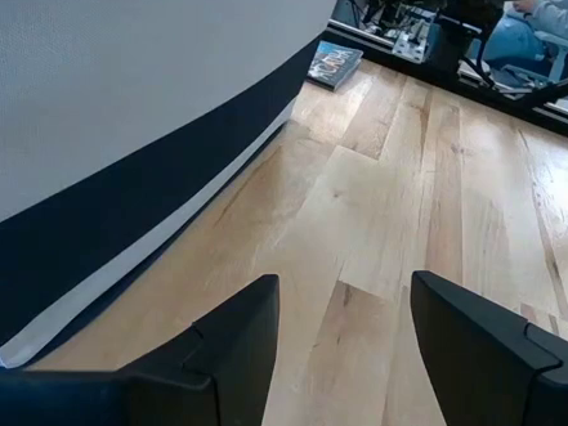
Q: depth check: the point at [429, 218] beyond the point at [417, 149]?
[A] Yes [B] No
A: B
Q: Camera distance of the point at [550, 346]?
[A] 4 cm [B] 6 cm
A: B
Q: The point at [412, 175] and the point at [18, 351]: which is further from the camera?
[A] the point at [412, 175] [B] the point at [18, 351]
A: A
